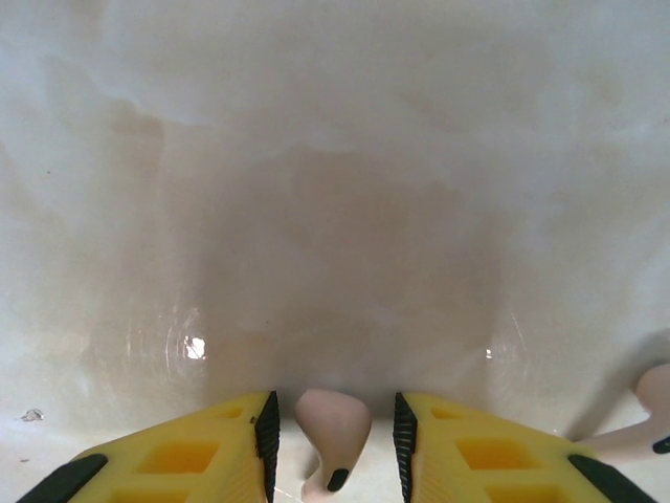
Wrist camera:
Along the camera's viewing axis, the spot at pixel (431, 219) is 79mm out.
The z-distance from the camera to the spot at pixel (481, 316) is 85mm.
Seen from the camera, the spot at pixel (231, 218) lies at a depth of 80mm.
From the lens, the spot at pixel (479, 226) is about 79mm away.
